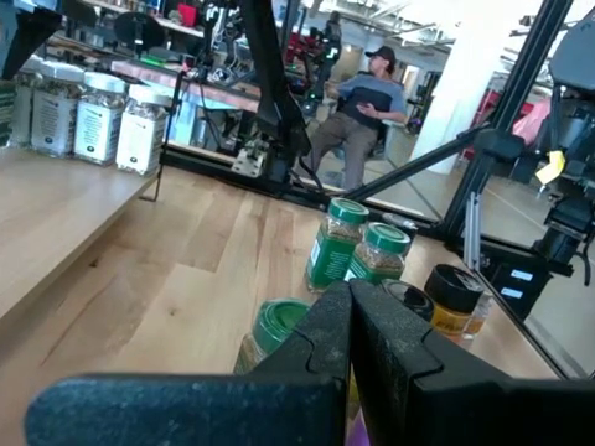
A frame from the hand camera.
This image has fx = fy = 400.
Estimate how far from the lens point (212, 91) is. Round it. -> about 2.18 m
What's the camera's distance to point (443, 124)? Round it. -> about 3.95 m
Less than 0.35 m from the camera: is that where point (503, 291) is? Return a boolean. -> false
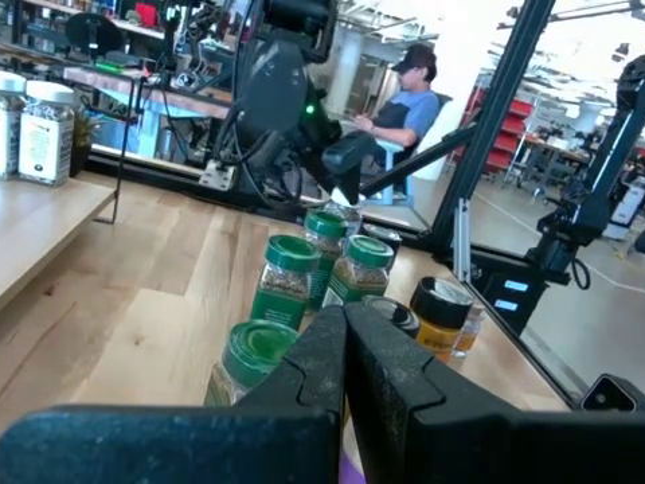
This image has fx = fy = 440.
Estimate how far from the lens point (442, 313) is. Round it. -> about 0.36 m
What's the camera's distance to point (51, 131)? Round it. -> about 0.46 m
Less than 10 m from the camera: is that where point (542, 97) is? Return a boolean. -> true
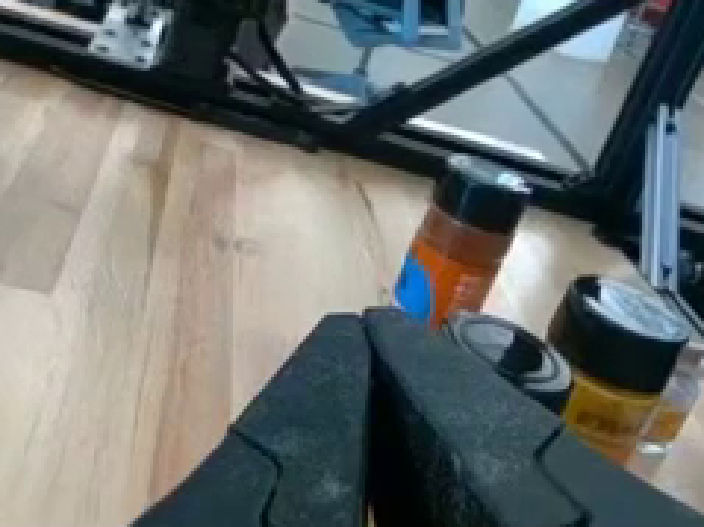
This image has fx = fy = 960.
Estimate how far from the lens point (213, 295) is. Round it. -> about 0.49 m
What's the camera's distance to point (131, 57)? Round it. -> about 0.73 m
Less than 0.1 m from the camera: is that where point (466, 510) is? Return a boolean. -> true
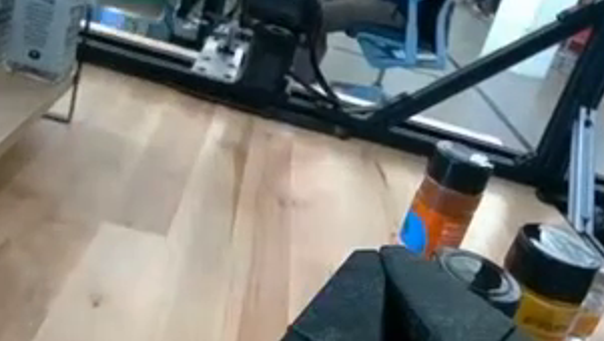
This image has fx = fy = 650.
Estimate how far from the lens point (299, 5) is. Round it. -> about 0.69 m
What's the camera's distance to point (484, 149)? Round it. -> about 0.82 m
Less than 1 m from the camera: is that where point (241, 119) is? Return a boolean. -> true
